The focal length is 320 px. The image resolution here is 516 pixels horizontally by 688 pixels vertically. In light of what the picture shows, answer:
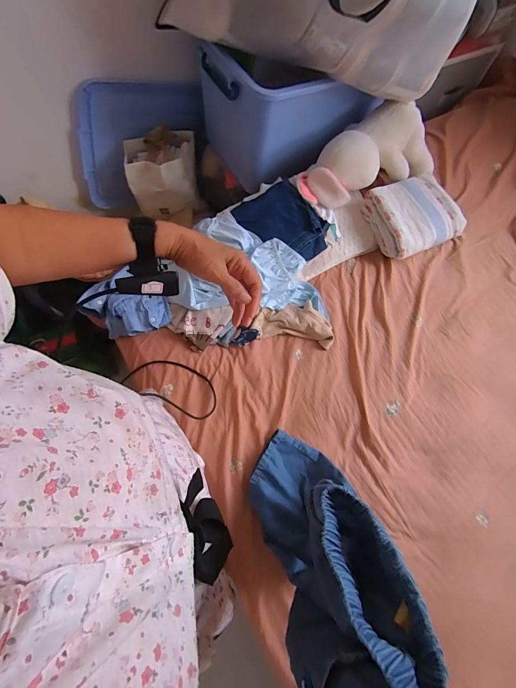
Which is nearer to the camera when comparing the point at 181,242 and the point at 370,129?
the point at 181,242

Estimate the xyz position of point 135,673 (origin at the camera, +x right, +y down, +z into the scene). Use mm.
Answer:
(-69, 186, 180)

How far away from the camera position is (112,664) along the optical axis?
0.172m

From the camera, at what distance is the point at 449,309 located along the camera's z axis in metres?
0.828

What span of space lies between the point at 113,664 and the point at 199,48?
106.5 centimetres

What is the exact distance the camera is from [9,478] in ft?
0.537

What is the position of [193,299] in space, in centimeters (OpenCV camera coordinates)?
(-15.4, -10.6, 76.7)

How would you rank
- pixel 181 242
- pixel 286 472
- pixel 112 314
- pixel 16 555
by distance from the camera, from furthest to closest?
pixel 112 314, pixel 286 472, pixel 181 242, pixel 16 555

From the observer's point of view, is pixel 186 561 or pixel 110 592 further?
pixel 186 561

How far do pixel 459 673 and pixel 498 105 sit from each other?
4.860 ft

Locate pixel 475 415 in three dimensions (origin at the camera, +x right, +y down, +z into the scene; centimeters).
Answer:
(50.0, 16.5, 74.3)

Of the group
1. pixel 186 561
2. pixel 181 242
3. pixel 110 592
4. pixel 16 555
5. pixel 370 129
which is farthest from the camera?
pixel 370 129

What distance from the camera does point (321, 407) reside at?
74.1cm

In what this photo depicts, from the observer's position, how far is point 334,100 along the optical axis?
2.701 ft

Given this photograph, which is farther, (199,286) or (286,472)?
(199,286)

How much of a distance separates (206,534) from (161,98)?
3.817ft

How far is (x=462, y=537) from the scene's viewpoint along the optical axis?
0.661 metres

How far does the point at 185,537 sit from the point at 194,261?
0.932 feet

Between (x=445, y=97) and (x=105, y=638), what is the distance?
58.23 inches

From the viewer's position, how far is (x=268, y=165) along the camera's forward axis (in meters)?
0.966

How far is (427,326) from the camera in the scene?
0.809m

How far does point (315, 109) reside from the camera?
2.734 feet
